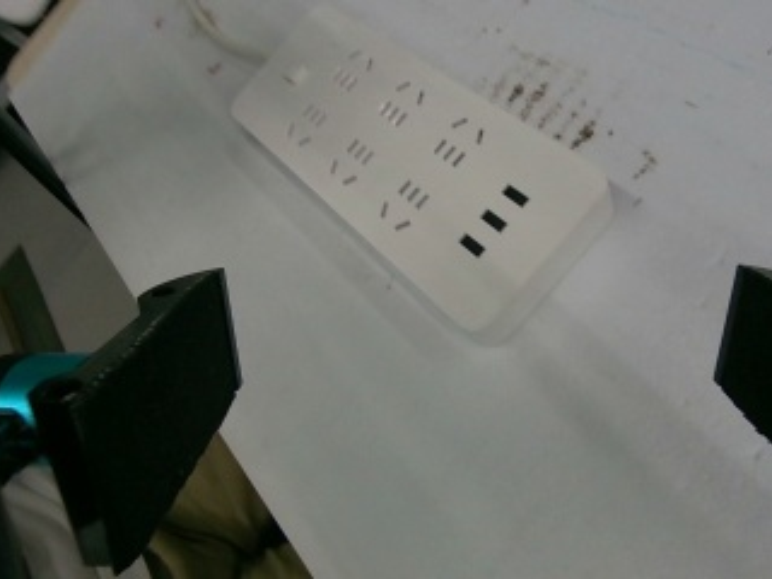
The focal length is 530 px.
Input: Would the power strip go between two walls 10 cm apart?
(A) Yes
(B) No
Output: (A) Yes
